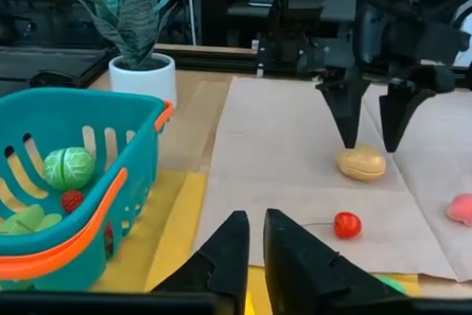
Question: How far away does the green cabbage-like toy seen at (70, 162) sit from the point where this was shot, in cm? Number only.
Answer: 35.2

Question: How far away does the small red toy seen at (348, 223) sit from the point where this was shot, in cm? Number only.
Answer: 31.6

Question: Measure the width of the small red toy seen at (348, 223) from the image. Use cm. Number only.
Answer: 2.4

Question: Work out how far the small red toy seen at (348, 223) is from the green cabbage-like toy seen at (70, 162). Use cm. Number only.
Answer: 28.0

